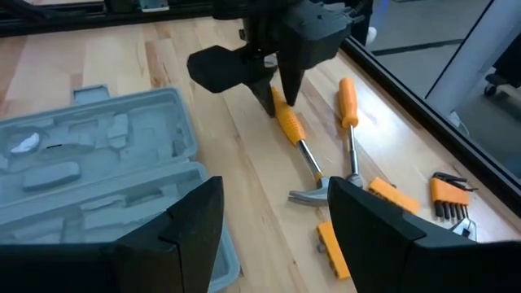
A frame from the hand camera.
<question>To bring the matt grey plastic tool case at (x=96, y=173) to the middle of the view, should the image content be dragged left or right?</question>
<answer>right</answer>
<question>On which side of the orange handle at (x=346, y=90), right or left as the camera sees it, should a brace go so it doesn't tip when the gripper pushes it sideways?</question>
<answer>right</answer>
